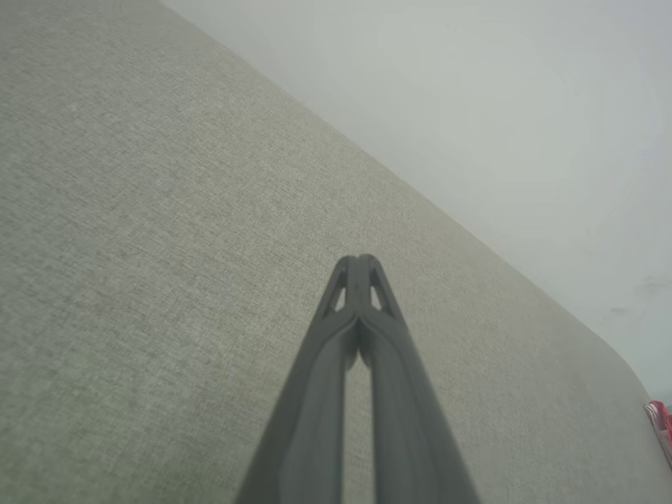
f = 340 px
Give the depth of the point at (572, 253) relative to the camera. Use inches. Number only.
26.7
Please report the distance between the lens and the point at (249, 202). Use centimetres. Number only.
25.1
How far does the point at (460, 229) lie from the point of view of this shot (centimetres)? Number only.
46.2
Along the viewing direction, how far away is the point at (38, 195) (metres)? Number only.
0.177
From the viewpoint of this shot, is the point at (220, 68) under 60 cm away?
Yes
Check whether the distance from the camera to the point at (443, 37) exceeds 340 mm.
Yes
